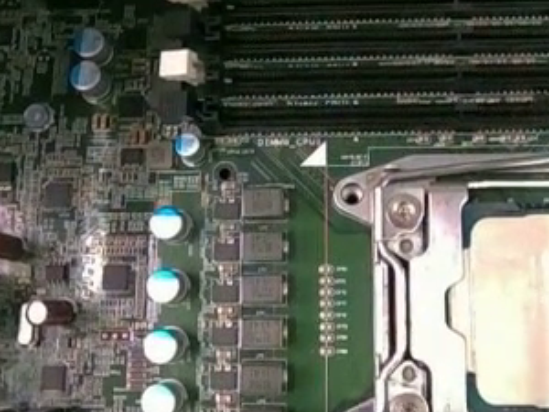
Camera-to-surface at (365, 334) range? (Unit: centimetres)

Its depth is about 17.4 centimetres.

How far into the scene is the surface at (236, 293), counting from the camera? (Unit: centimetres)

Roughly 17.7 centimetres from the viewpoint.

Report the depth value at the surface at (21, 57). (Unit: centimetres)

Its depth is about 19.7 centimetres.

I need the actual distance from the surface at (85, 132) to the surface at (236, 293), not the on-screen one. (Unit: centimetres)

Close to 5.8 centimetres.

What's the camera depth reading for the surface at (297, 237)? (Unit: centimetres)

18.0 centimetres, roughly.

